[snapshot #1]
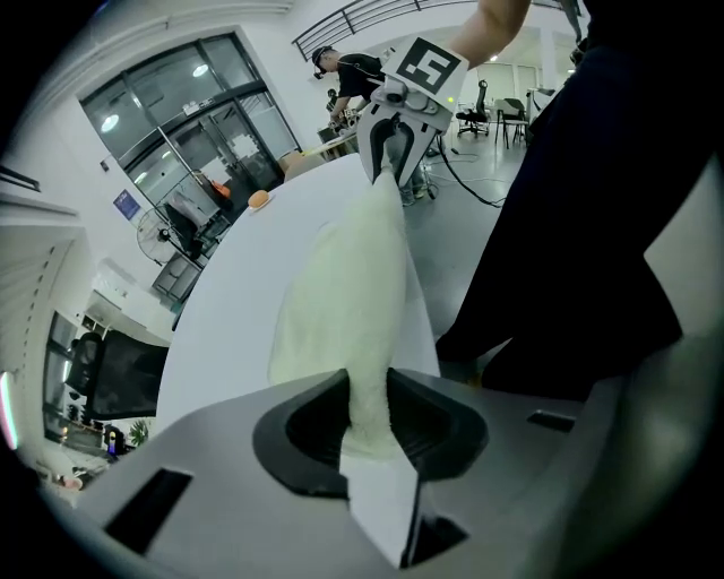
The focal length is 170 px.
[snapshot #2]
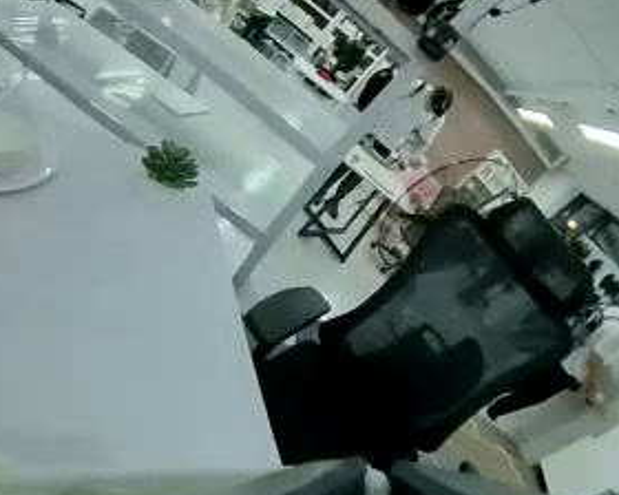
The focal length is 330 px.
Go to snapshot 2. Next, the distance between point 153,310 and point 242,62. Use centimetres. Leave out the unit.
112.8
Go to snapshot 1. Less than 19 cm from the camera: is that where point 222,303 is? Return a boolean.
False
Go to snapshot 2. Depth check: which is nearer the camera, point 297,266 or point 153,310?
point 153,310
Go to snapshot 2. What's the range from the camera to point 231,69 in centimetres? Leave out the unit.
104.9
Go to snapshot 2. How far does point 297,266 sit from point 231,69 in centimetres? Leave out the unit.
156.8
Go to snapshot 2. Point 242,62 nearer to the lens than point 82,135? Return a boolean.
False
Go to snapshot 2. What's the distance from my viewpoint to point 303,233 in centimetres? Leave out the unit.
280.2
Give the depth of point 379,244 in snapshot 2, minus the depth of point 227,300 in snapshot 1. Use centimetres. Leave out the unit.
336.7
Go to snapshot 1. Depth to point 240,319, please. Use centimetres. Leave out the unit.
26.0
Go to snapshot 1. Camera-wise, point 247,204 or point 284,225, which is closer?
point 284,225
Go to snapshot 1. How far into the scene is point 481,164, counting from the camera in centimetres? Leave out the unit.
160.1
